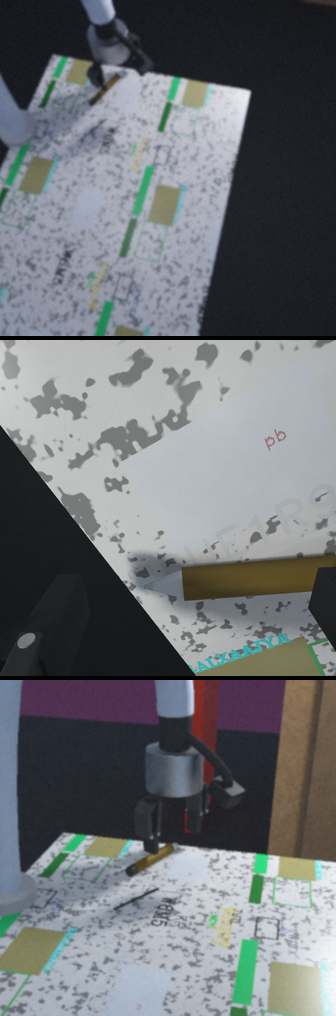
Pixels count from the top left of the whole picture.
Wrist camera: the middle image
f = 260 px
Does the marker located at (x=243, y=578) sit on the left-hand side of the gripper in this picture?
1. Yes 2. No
2.
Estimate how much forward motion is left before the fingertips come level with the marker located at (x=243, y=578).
0.010 metres
